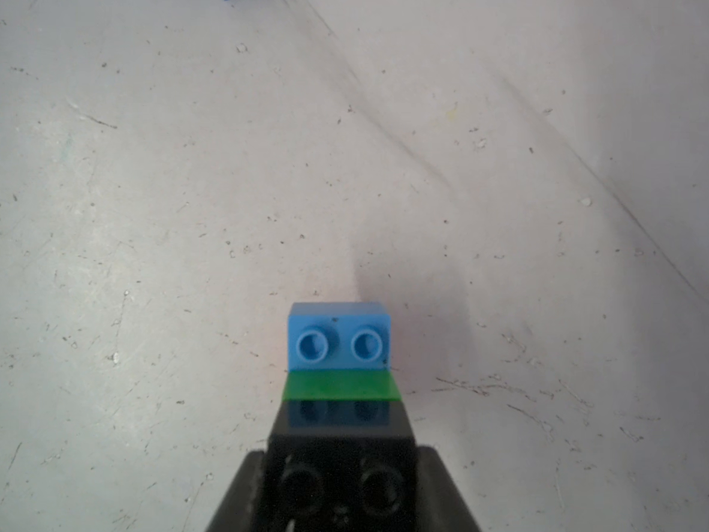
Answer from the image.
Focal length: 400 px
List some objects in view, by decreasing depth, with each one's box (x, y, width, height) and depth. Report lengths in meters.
blue toy brick: [288, 302, 102, 69], 0.118 m
green toy brick: [283, 369, 118, 32], 0.109 m
blue toy brick: [286, 400, 104, 28], 0.092 m

